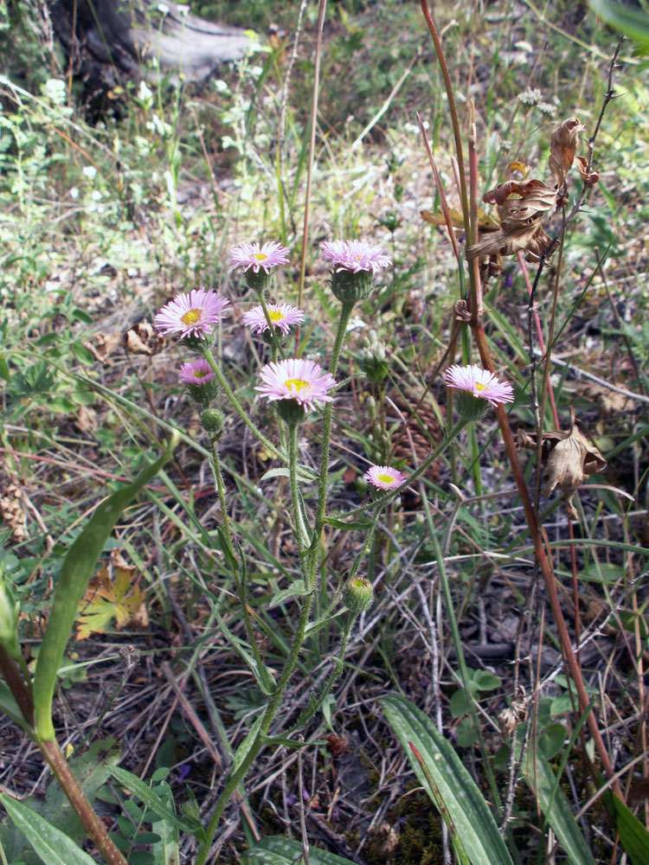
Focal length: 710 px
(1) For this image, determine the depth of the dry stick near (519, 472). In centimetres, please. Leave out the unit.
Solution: 21.5
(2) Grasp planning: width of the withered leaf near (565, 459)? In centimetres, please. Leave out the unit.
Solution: 2.1
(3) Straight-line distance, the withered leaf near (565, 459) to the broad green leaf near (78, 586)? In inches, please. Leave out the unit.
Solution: 5.3
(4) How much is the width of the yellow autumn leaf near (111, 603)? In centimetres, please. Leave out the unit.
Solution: 2.8
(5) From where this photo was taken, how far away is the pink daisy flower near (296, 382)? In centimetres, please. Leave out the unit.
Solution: 17.3
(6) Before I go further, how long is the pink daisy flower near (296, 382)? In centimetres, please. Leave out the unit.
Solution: 1.8
